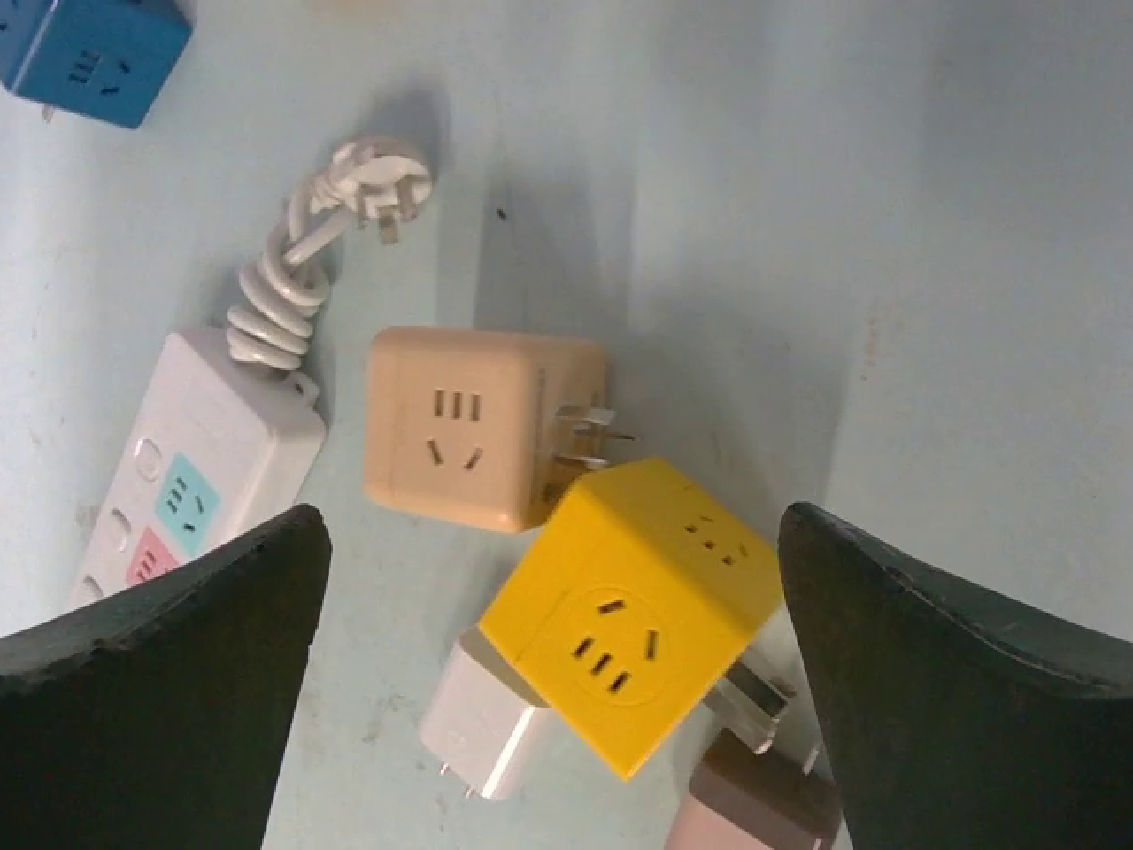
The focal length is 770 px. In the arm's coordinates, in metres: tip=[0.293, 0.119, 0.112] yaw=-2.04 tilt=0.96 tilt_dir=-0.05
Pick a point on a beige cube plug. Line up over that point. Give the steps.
Beige cube plug: pixel (487, 429)
Going straight down, the gripper lands at: (720, 472)
Error right in the image ~ -0.047 m
Error up in the image ~ 0.015 m
Image right, in the arm's axes = (cos(yaw), sin(yaw)) = (cos(-2.04), sin(-2.04)) = (-0.452, -0.892)
Image up, in the arm's axes = (-sin(yaw), cos(yaw)) = (0.892, -0.452)
Move = error right * image right + error up * image up = -0.047 * (-0.452, -0.892) + 0.015 * (0.892, -0.452) = (0.035, 0.035) m
Goal = tip + move = (0.293, 0.119) + (0.035, 0.035) = (0.328, 0.154) m
Length of the move = sqrt(0.035**2 + 0.035**2) = 0.049 m
Already lined up (within 0.02 m)? 0.049 >= 0.02, so no
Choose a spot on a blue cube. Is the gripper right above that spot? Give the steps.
Blue cube: pixel (80, 54)
Going straight down, the gripper lands at: (720, 472)
Error right in the image ~ -0.264 m
Error up in the image ~ 0.174 m
Image right, in the arm's axes = (cos(yaw), sin(yaw)) = (cos(-2.04), sin(-2.04)) = (-0.452, -0.892)
Image up, in the arm's axes = (-sin(yaw), cos(yaw)) = (0.892, -0.452)
Move = error right * image right + error up * image up = -0.264 * (-0.452, -0.892) + 0.174 * (0.892, -0.452) = (0.275, 0.157) m
Goal = tip + move = (0.293, 0.119) + (0.275, 0.157) = (0.568, 0.276) m
Length of the move = sqrt(0.275**2 + 0.157**2) = 0.317 m
Lined up (within 0.02 m)? 0.317 >= 0.02, so no
